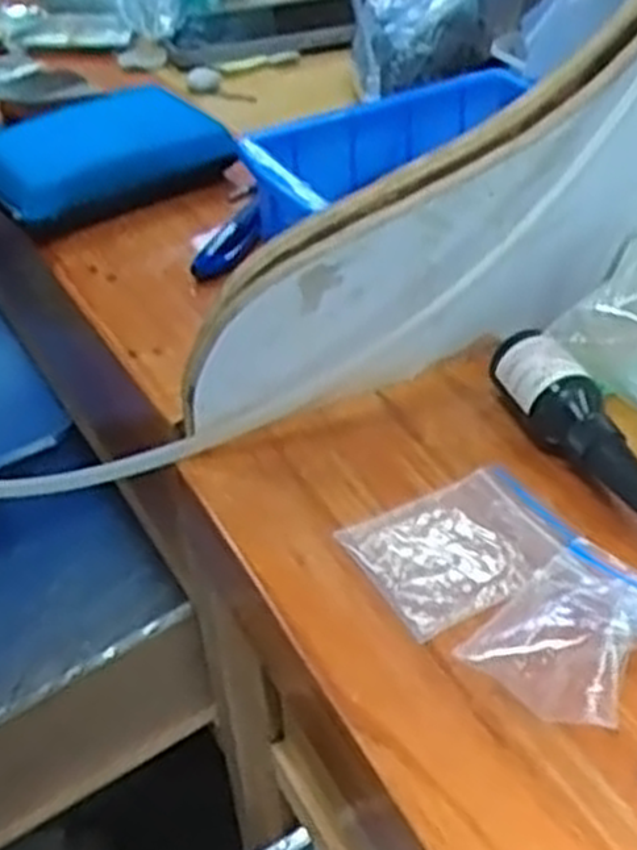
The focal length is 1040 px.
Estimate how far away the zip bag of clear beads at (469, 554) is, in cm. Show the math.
Edges: (381, 594), (545, 508)
True size ≈ 5.9 cm
Apparent size = √((545 - 381)² + (594 - 508)²) = 185 px
Depth = focal length · true size / apparent size = 1040 · 5.9 / 185 = 33.2 cm
